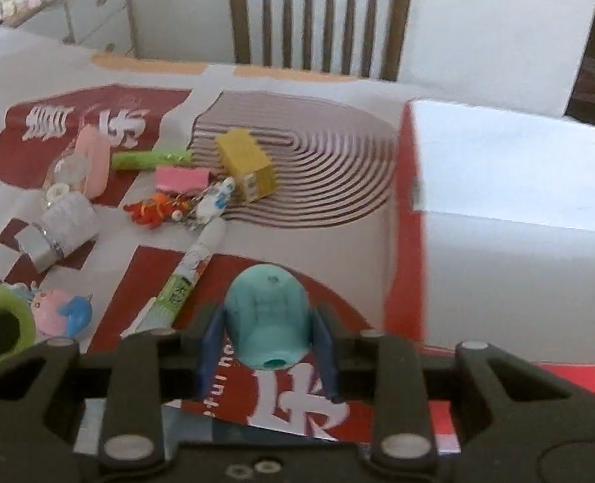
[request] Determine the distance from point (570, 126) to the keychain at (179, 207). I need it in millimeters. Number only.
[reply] 335
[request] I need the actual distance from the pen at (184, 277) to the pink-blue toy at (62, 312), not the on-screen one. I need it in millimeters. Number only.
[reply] 92
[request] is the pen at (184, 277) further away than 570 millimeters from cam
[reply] Nope
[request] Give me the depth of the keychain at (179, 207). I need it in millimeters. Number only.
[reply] 390
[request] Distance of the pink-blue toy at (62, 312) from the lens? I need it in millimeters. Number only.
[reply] 294
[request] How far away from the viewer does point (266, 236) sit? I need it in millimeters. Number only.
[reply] 382
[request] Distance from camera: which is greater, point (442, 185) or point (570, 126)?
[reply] point (442, 185)
